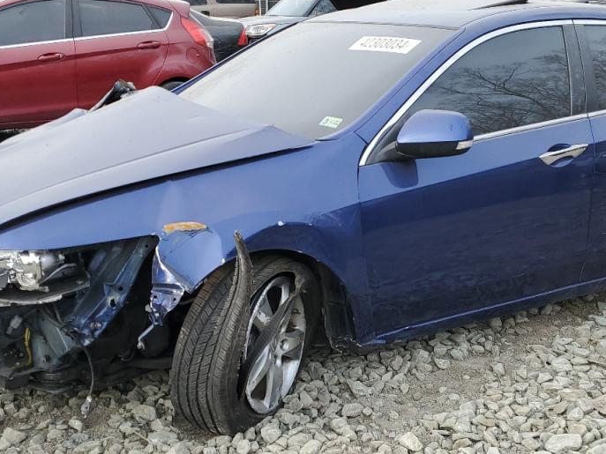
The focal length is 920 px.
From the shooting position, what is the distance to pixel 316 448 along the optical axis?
350 centimetres

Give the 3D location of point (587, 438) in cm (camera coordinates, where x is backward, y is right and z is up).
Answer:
(-355, 114, -84)

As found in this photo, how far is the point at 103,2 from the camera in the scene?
985 centimetres

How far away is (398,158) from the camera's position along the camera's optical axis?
376 centimetres

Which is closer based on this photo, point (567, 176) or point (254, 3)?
point (567, 176)

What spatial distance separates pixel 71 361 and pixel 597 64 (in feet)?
9.25

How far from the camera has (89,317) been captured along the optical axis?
3291mm

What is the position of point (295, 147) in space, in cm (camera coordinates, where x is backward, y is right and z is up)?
(-367, -3, 31)

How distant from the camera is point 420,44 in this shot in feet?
13.4

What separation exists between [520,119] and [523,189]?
12.7 inches

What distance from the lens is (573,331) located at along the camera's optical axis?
462cm

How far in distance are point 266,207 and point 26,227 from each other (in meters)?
0.86

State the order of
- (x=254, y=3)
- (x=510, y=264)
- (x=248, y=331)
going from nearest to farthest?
1. (x=248, y=331)
2. (x=510, y=264)
3. (x=254, y=3)

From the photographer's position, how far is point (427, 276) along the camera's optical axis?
12.8 ft

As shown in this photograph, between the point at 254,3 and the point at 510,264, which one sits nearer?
the point at 510,264

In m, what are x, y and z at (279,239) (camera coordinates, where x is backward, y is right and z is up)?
(-3.46, -0.09, -0.05)

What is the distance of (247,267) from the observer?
3.27 meters

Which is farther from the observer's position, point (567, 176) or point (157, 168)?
point (567, 176)

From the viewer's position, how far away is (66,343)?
3308mm

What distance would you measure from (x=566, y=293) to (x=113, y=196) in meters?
2.31

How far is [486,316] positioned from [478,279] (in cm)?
23

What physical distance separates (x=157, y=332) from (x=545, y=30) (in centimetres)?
230

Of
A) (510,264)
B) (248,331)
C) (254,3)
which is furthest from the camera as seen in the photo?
(254,3)
